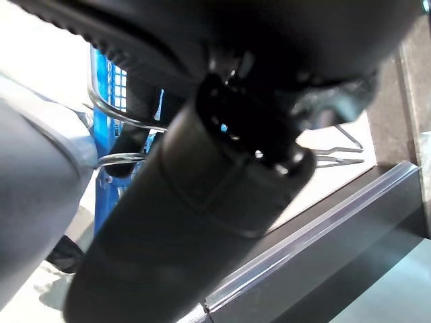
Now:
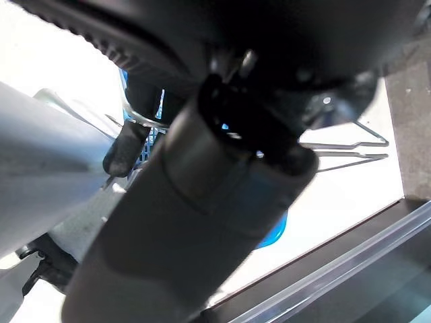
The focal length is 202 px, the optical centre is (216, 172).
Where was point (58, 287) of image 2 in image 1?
[55, 264]
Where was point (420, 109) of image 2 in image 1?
[387, 78]
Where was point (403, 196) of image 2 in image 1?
[375, 164]
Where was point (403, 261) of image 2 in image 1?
[373, 219]
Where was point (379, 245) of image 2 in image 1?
[351, 207]
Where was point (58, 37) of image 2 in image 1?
[31, 24]
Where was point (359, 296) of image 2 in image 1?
[333, 251]
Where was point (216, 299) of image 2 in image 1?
hidden
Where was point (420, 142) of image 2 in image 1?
[388, 110]
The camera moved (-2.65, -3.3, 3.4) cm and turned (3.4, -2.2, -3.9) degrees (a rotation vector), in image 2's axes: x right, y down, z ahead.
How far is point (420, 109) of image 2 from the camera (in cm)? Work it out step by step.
Match in image 1: (387, 78)
Lens distortion: too large to triangulate
Estimated depth ~ 58.4 cm
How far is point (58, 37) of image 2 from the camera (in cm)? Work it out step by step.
Match in image 1: (31, 24)
Lens distortion: too large to triangulate
Estimated depth ~ 40.0 cm
